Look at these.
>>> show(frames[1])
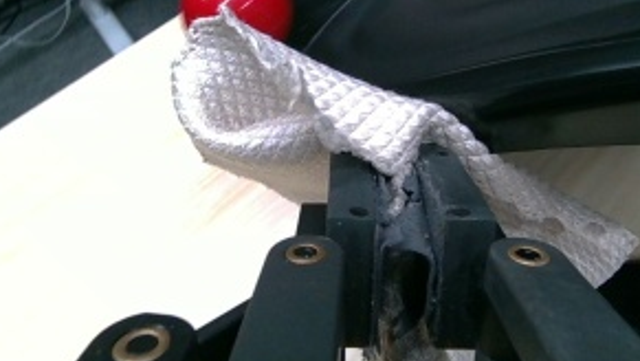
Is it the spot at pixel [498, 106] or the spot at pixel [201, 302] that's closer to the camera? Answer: The spot at pixel [498, 106]
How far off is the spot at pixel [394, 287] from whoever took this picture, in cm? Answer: 8.7 cm
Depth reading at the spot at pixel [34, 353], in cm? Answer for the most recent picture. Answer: 25.6 cm
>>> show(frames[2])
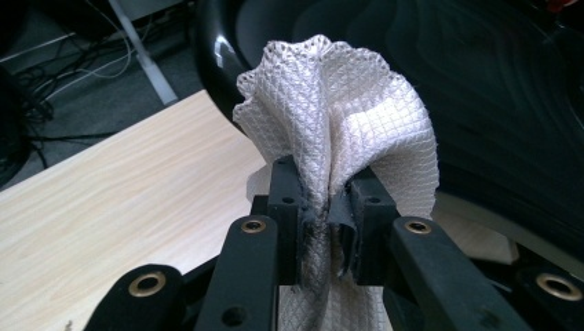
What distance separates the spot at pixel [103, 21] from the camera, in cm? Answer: 163.3 cm
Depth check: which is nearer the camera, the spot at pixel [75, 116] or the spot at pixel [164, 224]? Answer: The spot at pixel [164, 224]
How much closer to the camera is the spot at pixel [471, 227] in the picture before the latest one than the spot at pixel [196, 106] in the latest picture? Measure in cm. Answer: 35.6 cm
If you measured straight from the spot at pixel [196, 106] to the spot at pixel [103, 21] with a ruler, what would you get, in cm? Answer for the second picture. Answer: 165.9 cm
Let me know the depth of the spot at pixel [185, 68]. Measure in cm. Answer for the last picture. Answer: 156.2 cm
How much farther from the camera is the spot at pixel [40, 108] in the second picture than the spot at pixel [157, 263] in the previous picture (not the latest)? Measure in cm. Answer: 100.1 cm
